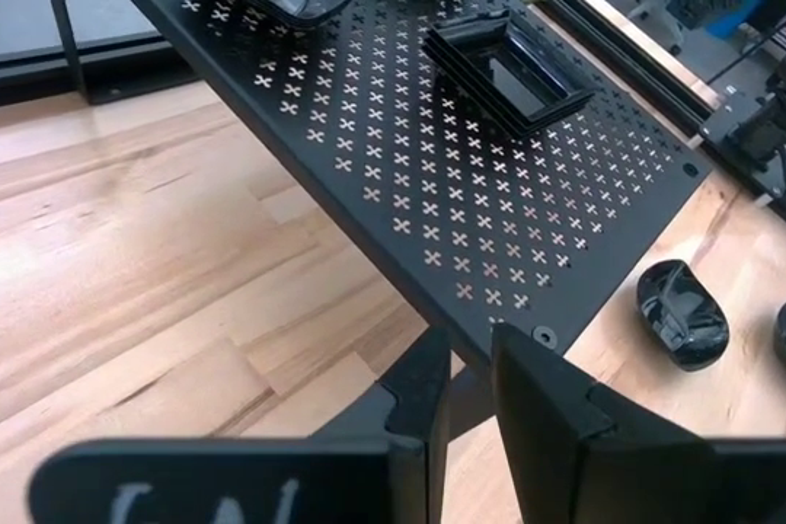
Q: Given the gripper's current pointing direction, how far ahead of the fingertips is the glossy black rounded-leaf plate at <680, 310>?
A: 249 mm
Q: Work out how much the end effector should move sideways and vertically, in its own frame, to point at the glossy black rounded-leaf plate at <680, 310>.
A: 192 mm right, then 108 mm down
